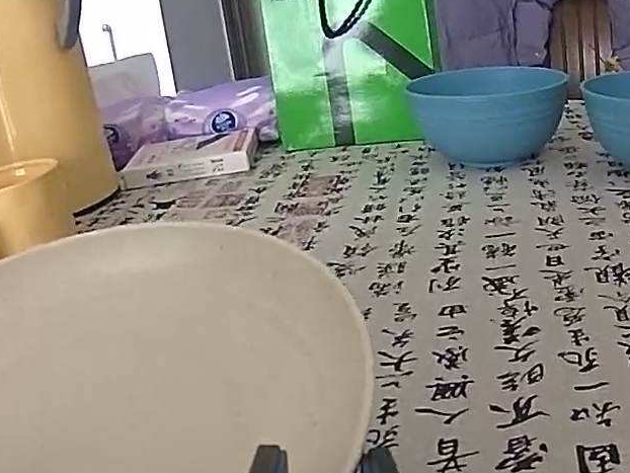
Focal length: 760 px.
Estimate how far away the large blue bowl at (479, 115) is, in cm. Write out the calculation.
True size ≈ 12.7 cm
Opposite edges: (414, 117), (560, 117)
Size in pixels = 560 - 414 = 146 px
Depth = focal length × true size / size in pixels = 760 × 12.7 / 146 = 66.1 cm
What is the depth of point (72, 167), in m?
0.694
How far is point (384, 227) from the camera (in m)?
0.553
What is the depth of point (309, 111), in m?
0.790
